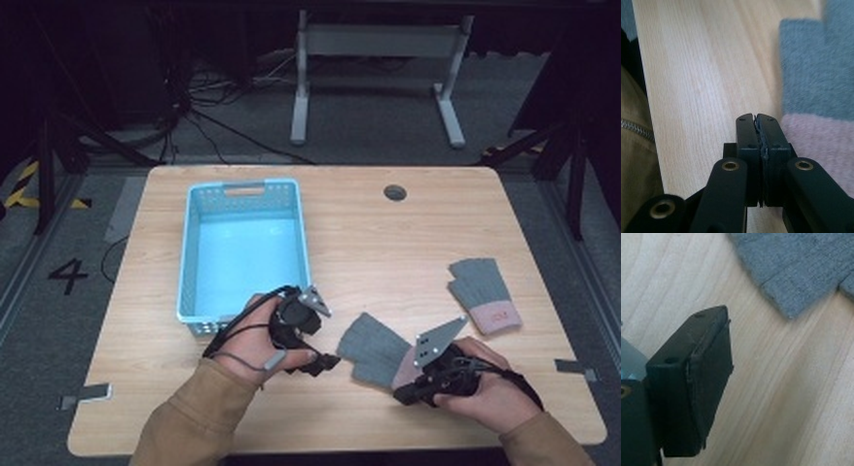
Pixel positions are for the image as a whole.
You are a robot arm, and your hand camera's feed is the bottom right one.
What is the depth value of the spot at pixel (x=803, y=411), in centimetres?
approximately 15.6 cm
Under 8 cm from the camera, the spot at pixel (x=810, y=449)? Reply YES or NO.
NO
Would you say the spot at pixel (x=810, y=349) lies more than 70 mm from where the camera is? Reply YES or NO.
YES
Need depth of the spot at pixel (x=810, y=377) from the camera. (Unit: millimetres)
approximately 160 mm
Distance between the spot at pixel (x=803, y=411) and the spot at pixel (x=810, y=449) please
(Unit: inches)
approximately 0.7 in
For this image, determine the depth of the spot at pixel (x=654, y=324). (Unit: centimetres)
approximately 16.9 cm
